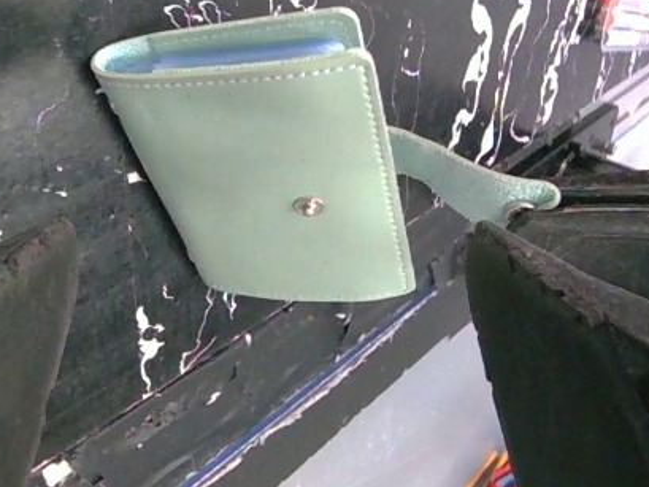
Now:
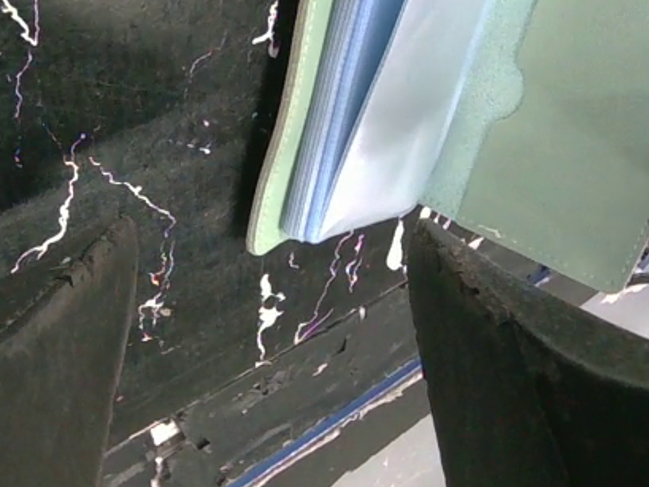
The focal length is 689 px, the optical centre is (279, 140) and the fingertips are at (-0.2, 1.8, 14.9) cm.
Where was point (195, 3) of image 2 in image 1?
[35, 61]
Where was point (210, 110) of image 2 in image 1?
[62, 156]
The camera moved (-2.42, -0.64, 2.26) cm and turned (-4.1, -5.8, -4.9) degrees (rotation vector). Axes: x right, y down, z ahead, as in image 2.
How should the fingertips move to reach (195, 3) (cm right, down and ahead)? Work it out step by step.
In image 1: (35, 61)
Lens distortion: small
With the camera's turn undone = (35, 61) rotated by (4.1, 5.8, 4.9) degrees = (118, -4)
Shift in x = 118 - 195 = -77 px
Pixels from centre = 118 - 279 = -161 px
Depth = (focal length × move right - pixels from centre × move ahead) / shift = (689 × (-2.42) - (-161) × 2.26) / (-77) = (-1667.38 - (-363.86)) / (-77) = -1303.52 / (-77) = 16.9 cm
Right of the camera = (x - centre x) × depth / focal length = (195 - 279) × 16.9 / 689 = -2.1 cm
Down from the camera = (y - centre y) × depth / focal length = (3 - 140) × 16.9 / 689 = -3.4 cm
From the fingertips = (right, down, depth) - fingertips = (-2.1, -3.4, 16.9) - (-0.2, 1.8, 14.9) = (-1.9, -5.2, 2.0) cm
Between the fingers? no
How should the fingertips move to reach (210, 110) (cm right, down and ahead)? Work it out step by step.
In image 1: (62, 156)
Lens distortion: small
With the camera's turn undone = (62, 156) rotated by (4.1, 5.8, 4.9) degrees = (138, 92)
Shift in x = 138 - 210 = -72 px
Pixels from centre = 138 - 279 = -141 px
Depth = (focal length × move right - pixels from centre × move ahead) / shift = (689 × (-2.42) - (-141) × 2.26) / (-72) = (-1667.38 - (-318.66)) / (-72) = -1348.72 / (-72) = 18.7 cm
Right of the camera = (x - centre x) × depth / focal length = (210 - 279) × 18.7 / 689 = -1.9 cm
Down from the camera = (y - centre y) × depth / focal length = (110 - 140) × 18.7 / 689 = -0.8 cm
From the fingertips = (right, down, depth) - fingertips = (-1.9, -0.8, 18.7) - (-0.2, 1.8, 14.9) = (-1.7, -2.6, 3.8) cm
Between the fingers? no
